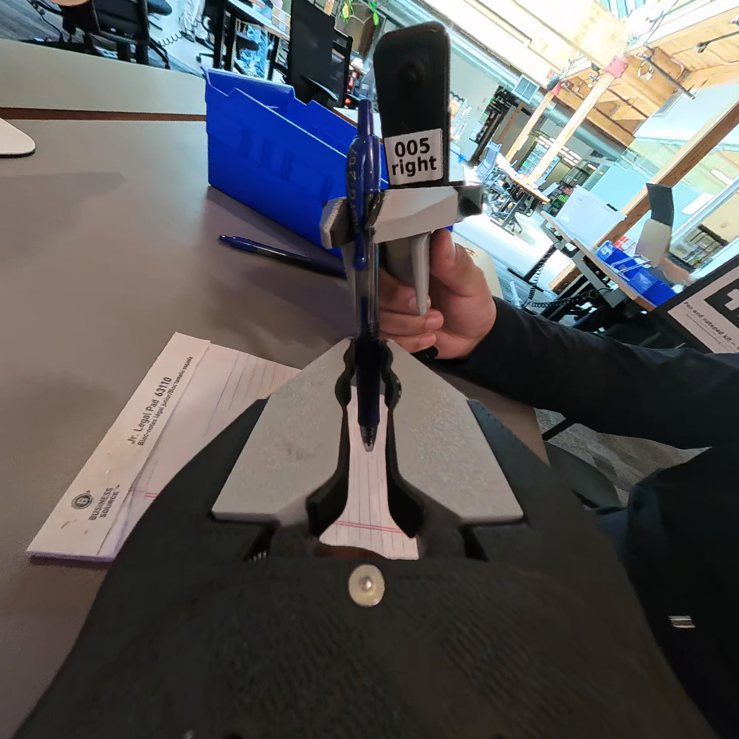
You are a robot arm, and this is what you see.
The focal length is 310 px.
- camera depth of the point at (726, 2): 128 inches.
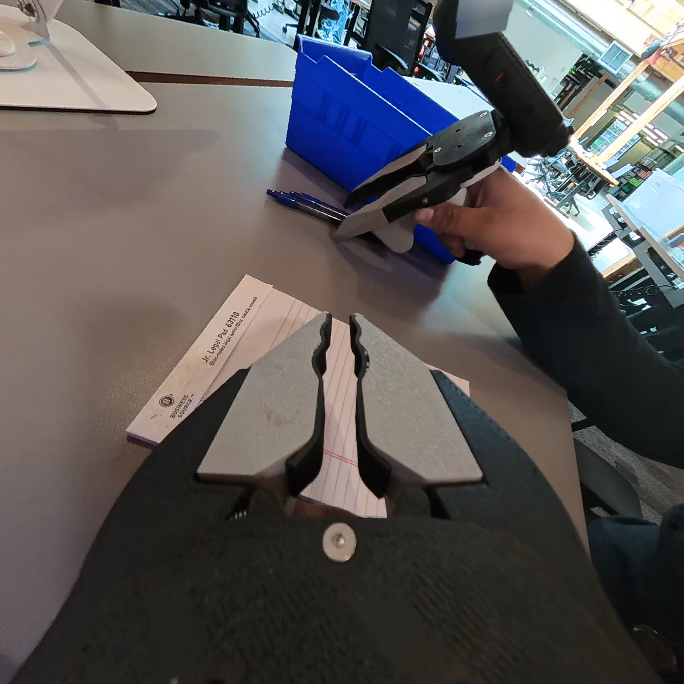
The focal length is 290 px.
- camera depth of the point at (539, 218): 10 inches.
